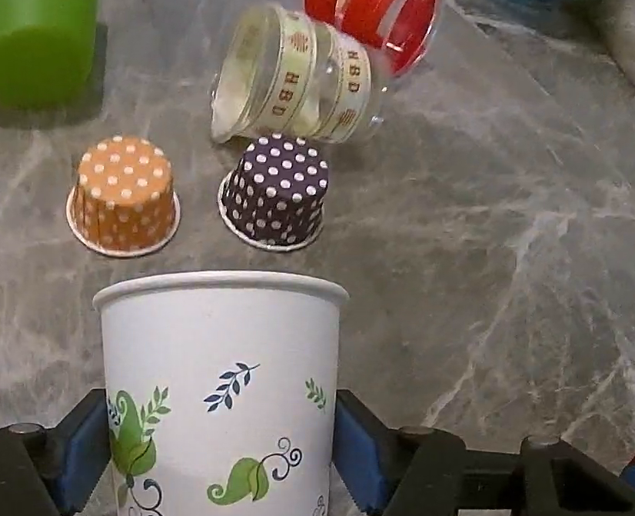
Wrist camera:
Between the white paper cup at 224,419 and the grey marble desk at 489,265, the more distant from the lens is the grey marble desk.
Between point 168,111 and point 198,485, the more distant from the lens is point 168,111.
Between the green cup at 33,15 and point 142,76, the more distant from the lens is point 142,76.
